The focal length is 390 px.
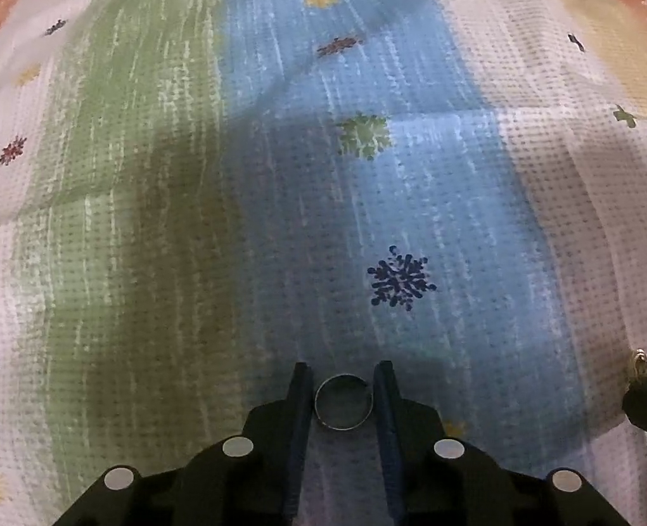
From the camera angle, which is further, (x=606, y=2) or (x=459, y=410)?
(x=606, y=2)

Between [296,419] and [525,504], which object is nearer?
[525,504]

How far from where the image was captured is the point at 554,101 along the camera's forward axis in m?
0.150

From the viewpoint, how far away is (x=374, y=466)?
0.110 metres

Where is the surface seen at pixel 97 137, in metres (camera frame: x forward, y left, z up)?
(0.155, 0.107, 0.060)

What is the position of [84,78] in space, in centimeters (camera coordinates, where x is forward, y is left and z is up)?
(17.0, 13.4, 10.4)

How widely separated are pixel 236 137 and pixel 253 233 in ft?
0.143

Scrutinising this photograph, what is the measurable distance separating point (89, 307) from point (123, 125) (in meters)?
0.085

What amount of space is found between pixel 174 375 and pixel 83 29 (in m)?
0.230

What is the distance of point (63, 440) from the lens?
11.0cm

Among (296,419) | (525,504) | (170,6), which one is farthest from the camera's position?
(170,6)

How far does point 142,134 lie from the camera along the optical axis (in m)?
0.154

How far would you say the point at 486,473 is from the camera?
2.55 inches

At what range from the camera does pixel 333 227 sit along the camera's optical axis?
0.136m

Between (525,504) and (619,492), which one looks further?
(619,492)

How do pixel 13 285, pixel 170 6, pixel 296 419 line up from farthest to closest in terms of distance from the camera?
pixel 170 6 > pixel 13 285 > pixel 296 419

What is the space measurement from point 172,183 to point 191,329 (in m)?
0.059

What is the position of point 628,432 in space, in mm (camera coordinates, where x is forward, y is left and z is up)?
(105, -117, -64)

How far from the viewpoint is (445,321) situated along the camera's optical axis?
124mm

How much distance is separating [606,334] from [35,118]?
0.961 ft

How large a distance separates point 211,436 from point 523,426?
10.4cm

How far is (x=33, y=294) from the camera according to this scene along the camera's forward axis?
0.426 feet

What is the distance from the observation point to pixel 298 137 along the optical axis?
0.147 metres
